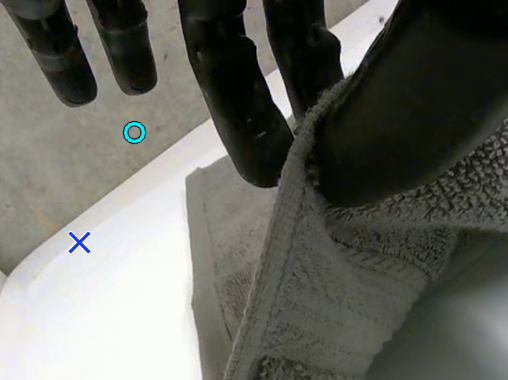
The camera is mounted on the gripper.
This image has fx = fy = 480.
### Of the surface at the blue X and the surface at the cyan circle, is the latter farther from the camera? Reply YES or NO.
YES

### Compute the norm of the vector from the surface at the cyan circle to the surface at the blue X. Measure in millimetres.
It's about 198 mm.

